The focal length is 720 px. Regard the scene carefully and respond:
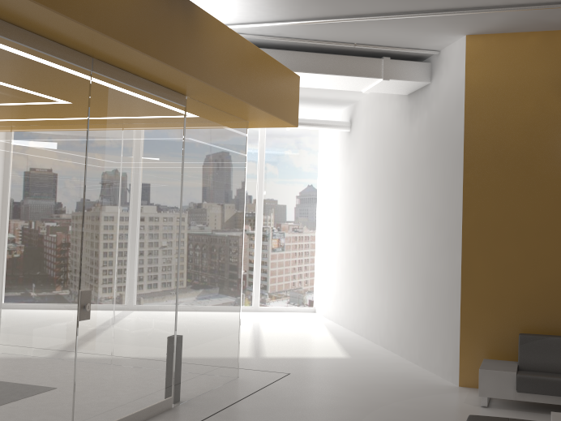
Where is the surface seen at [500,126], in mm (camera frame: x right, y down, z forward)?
(2794, -1070, 9041)

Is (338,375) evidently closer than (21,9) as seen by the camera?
No

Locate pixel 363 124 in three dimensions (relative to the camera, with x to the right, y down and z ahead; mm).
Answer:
(1589, -1644, 13669)

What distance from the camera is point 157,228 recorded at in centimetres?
720

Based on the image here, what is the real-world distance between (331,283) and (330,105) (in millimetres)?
3849

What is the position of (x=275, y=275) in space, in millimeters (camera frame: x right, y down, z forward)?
(-121, 1516, 16901)

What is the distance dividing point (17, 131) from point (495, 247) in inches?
238

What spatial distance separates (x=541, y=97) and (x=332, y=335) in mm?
6220

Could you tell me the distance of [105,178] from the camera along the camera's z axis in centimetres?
633

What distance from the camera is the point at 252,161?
55.3 feet

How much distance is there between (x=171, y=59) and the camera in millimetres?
6333

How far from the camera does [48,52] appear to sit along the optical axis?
5.53 m

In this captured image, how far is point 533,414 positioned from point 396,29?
4.87 m

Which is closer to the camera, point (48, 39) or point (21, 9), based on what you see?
point (21, 9)

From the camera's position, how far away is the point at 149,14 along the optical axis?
19.6ft

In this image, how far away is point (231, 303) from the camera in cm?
895

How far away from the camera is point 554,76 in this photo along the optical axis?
8845 mm

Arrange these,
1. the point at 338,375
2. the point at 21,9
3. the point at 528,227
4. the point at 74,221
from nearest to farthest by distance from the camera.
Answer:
the point at 21,9, the point at 74,221, the point at 528,227, the point at 338,375

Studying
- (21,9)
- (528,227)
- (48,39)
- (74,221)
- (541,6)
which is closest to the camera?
(21,9)

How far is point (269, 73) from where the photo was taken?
862cm

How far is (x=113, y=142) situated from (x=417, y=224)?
5.59 metres

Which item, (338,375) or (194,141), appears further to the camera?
(338,375)

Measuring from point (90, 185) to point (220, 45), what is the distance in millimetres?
2115
